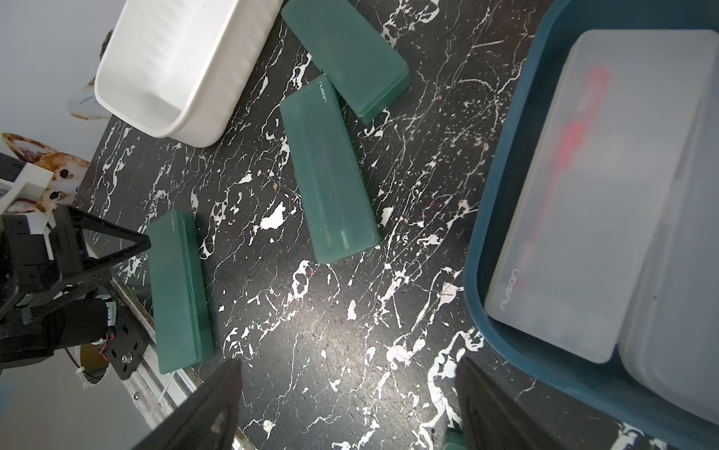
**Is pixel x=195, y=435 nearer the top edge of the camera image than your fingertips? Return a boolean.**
False

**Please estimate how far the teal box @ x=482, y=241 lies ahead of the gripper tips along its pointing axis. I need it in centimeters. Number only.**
8.5

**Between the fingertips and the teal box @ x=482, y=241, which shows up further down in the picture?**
The fingertips

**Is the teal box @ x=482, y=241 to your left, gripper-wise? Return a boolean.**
False

